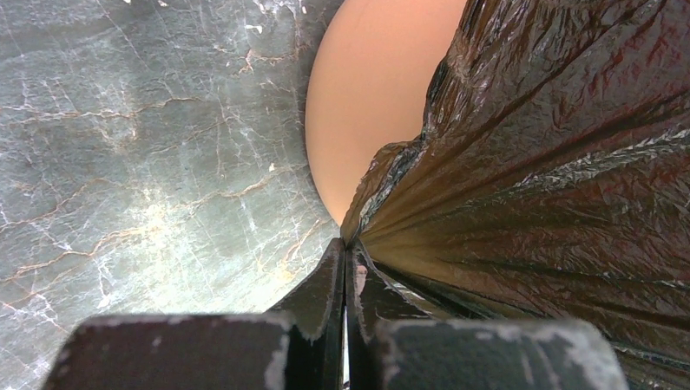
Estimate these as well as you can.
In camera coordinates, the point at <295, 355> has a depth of 37 millimetres.
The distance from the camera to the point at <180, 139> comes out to 178 millimetres.
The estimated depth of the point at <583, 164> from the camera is 95 millimetres.
